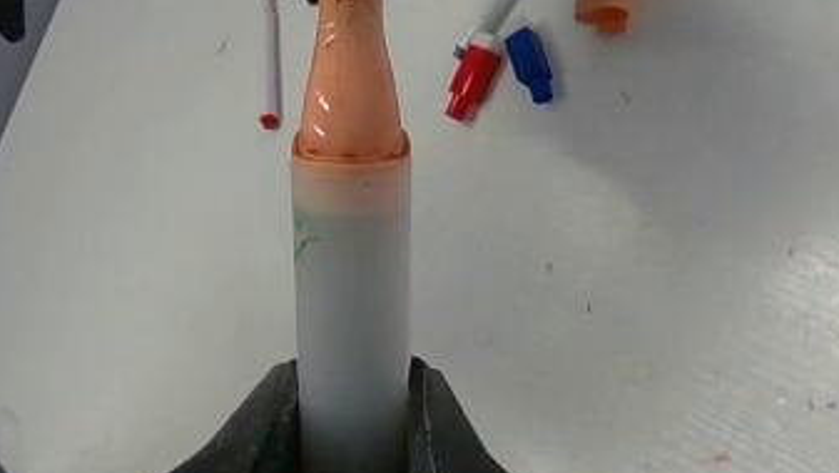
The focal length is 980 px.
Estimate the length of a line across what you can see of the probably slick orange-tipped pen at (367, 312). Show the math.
Actual size ≈ 1.4 cm
Opposite edges: (297, 312), (407, 312)
Size in the image = 407 - 297 = 110 px
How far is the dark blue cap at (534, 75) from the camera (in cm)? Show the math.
Actual size ≈ 3.4 cm
Opposite edges: (520, 31), (544, 102)
Size in the image = sqrt((544 - 520)^2 + (102 - 31)^2) = 75 px
Distance = focal length * actual size / size in the image = 980 * 3.4 / 75 = 44.4 cm
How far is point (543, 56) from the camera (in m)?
0.425
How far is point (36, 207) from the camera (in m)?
0.690
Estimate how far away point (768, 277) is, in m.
0.345
